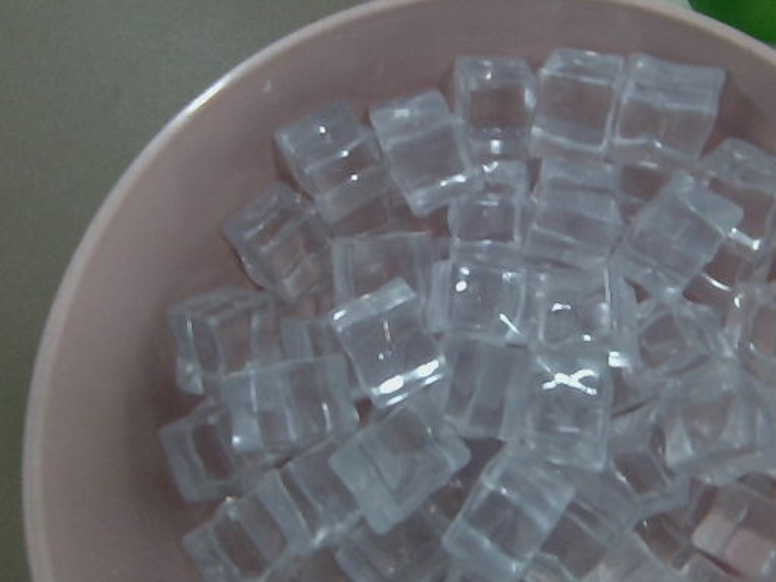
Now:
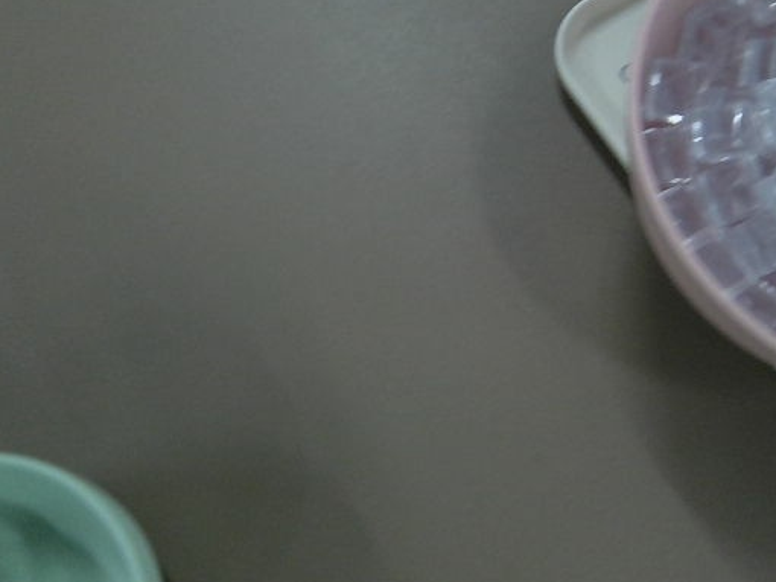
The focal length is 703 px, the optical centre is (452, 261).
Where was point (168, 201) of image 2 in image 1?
out of view
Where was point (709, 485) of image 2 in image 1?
out of view
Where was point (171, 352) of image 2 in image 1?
out of view
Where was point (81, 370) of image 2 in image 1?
out of view
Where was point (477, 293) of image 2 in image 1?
out of view
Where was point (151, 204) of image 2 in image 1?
out of view
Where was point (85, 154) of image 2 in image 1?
out of view
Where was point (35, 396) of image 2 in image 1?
out of view
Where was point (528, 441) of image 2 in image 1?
out of view
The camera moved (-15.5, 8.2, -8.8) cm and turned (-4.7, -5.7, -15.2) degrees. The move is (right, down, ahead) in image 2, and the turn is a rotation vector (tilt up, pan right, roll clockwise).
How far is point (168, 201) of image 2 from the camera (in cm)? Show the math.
Same point in image 1: out of view, so can't triangulate
Estimated depth ≈ 33.1 cm
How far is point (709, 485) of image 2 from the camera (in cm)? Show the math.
Same point in image 1: out of view, so can't triangulate
Estimated depth ≈ 29.2 cm
